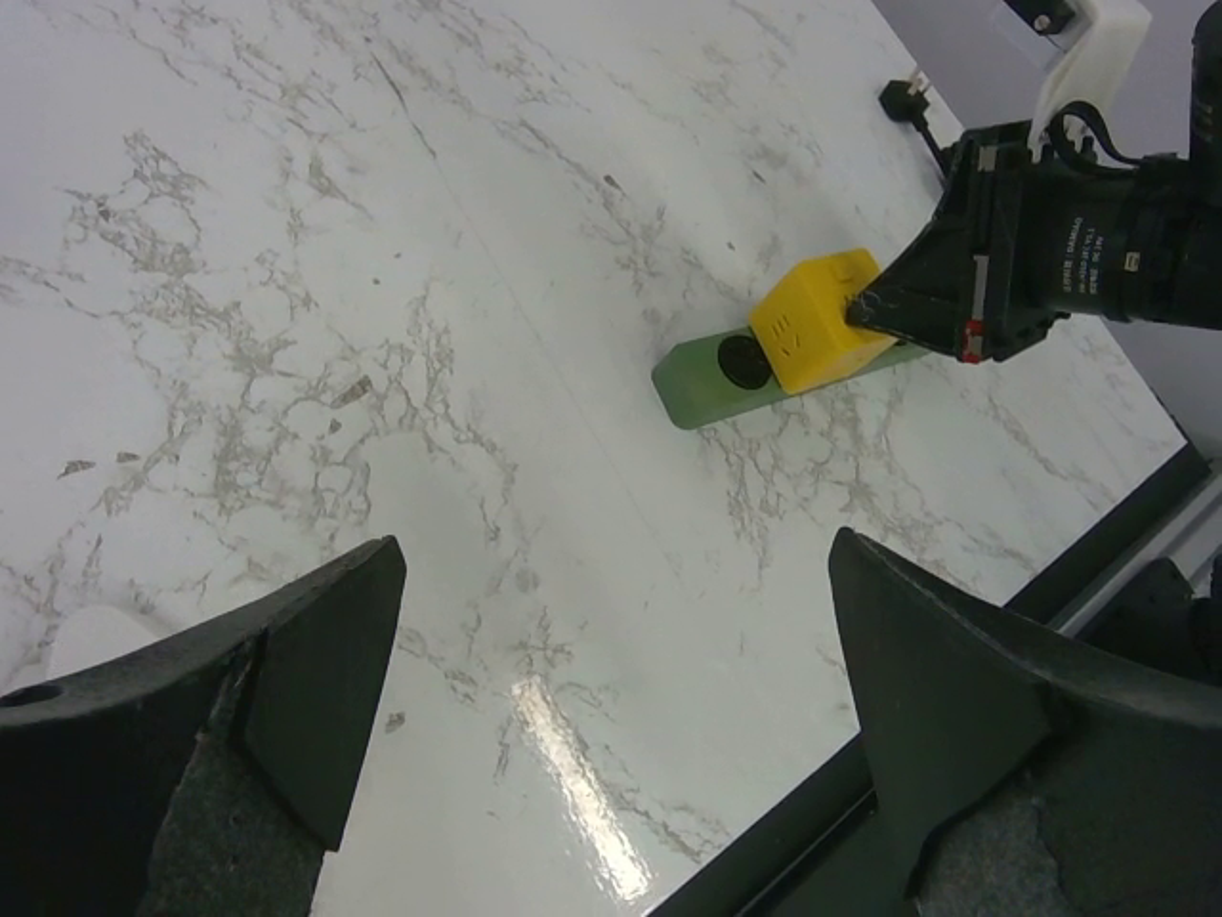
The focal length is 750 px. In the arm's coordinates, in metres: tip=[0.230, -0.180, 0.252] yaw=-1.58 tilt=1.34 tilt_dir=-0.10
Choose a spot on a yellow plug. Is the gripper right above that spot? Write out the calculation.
Yellow plug: pixel (804, 335)
Spot straight below the gripper: (443, 706)
Error right in the image ≈ 0.174 m
Error up in the image ≈ 0.202 m
Image right, in the arm's axes = (cos(yaw), sin(yaw)) = (cos(-1.58), sin(-1.58)) = (-0.009, -1.000)
Image up, in the arm's axes = (-sin(yaw), cos(yaw)) = (1.000, -0.009)
Move = error right × image right + error up × image up = 0.174 × (-0.009, -1.000) + 0.202 × (1.000, -0.009) = (0.200, -0.176) m
New position = tip + move = (0.230, -0.180) + (0.200, -0.176) = (0.430, -0.356) m
Distance to move = √(0.200² + (-0.176)²) = 0.266 m
Lined up (within 0.02 m)? 0.266 ≥ 0.02, so no
